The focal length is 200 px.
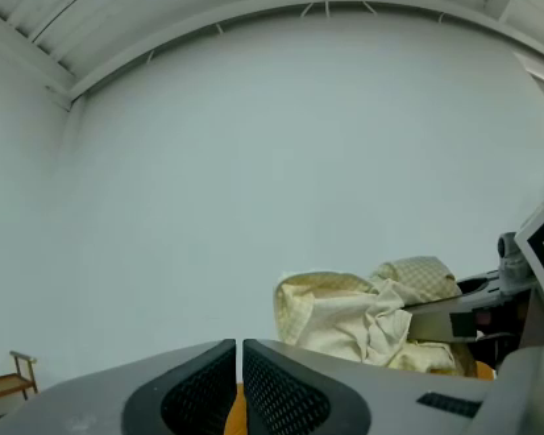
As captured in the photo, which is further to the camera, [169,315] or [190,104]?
[190,104]

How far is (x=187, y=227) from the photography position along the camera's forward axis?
791mm

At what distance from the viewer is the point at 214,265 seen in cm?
74.4

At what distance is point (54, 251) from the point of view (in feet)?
2.604

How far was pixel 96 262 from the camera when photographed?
0.766 meters

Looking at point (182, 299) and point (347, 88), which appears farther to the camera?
point (347, 88)

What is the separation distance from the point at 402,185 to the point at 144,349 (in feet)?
4.393

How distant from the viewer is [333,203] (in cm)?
78.8

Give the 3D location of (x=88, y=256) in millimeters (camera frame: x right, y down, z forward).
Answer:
(-973, 186, 777)

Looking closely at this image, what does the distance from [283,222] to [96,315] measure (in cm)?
105.1

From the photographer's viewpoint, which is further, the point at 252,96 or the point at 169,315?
the point at 252,96

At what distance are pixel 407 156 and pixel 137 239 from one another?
128.0 centimetres

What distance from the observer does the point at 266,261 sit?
741 mm

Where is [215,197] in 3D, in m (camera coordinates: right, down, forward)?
(-0.236, -0.090, 0.819)

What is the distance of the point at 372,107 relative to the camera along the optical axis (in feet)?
2.932

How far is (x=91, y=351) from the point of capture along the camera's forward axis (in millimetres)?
644

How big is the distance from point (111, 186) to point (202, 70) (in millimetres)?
869
